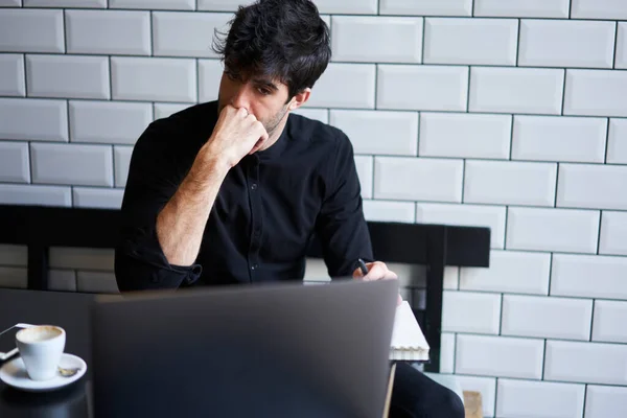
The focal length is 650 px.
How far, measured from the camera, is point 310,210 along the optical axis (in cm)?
168

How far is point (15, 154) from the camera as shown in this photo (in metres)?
1.98

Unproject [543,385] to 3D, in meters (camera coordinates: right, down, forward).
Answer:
(0.68, 0.52, 1.92)

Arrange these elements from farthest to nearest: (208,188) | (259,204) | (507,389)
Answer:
(507,389) → (259,204) → (208,188)

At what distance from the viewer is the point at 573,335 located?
6.15ft

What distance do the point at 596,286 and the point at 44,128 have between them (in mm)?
1682

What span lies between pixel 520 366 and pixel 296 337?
1464mm

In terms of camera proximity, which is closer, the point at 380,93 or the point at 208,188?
the point at 208,188

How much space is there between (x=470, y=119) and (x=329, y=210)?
48 centimetres

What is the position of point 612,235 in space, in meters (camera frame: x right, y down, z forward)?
(0.84, 0.07, 1.82)

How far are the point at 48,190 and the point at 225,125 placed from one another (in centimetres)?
86

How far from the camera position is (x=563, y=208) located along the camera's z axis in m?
1.82

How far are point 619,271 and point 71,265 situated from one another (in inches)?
64.3

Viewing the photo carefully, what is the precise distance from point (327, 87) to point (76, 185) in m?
0.82

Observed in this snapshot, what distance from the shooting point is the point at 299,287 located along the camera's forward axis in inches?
24.4

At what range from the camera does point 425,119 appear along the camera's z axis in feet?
5.94

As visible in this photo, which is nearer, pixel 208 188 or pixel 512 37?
pixel 208 188

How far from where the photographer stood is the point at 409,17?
5.80ft

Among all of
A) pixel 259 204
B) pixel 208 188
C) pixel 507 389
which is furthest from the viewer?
pixel 507 389

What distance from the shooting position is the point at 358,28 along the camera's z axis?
178cm

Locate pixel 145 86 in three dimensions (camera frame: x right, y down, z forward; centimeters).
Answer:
(-49, -36, 189)

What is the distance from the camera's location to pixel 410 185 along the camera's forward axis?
72.7 inches

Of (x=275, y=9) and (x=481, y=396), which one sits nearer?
(x=275, y=9)
